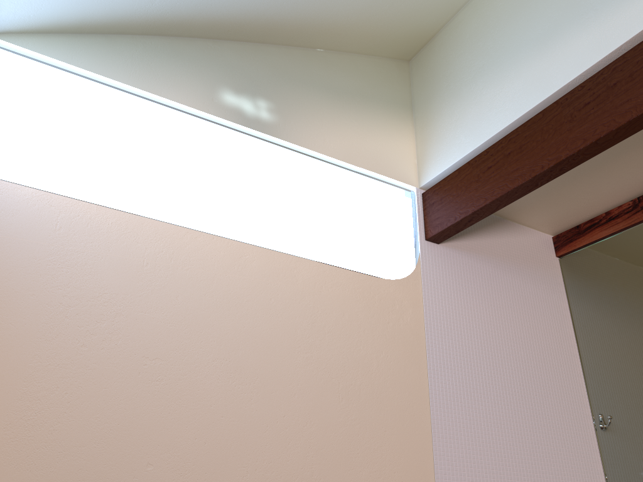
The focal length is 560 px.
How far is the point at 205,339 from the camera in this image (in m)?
2.00

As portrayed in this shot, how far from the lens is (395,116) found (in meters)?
3.16

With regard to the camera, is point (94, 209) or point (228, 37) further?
point (228, 37)

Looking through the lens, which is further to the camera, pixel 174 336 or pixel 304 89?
pixel 304 89

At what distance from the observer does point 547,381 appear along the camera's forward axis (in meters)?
2.83

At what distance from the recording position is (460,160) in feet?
8.98

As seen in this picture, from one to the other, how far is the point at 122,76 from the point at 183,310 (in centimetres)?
107

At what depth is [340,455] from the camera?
2096 millimetres

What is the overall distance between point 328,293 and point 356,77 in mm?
1430

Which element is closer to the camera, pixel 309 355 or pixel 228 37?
pixel 309 355

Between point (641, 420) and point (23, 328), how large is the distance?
106 inches

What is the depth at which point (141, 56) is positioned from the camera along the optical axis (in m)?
2.44

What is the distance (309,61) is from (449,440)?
6.72ft

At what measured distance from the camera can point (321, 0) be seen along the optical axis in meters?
2.73

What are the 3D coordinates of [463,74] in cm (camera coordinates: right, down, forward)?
(75, -99, 293)

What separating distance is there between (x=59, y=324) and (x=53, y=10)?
1.25 m

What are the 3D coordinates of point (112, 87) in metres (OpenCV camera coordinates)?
(-0.87, -0.73, 2.31)

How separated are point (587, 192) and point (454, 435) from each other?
1517mm

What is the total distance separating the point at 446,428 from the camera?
2.39 metres

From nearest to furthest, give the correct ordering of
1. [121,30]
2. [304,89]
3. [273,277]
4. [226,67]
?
[273,277] < [121,30] < [226,67] < [304,89]

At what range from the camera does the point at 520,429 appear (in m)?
2.60

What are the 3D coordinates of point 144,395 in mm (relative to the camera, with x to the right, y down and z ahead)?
(-579, 434, 1824)

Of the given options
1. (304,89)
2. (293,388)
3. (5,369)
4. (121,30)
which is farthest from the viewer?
(304,89)
